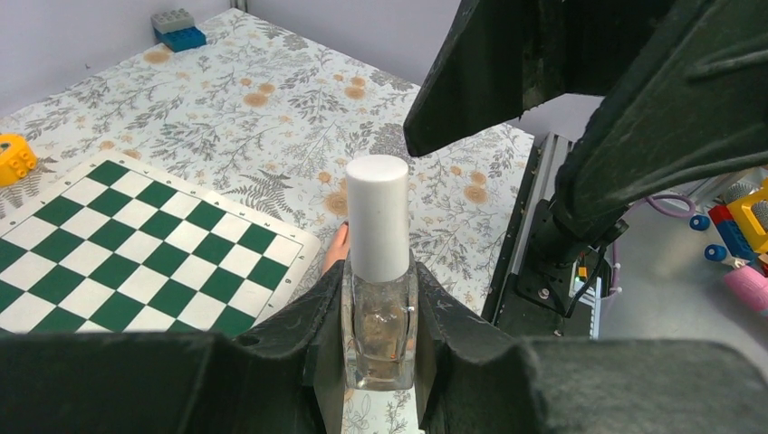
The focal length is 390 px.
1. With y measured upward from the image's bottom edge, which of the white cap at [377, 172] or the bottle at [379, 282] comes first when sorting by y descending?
the white cap
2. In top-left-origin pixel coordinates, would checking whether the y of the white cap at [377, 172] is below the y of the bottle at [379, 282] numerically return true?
yes
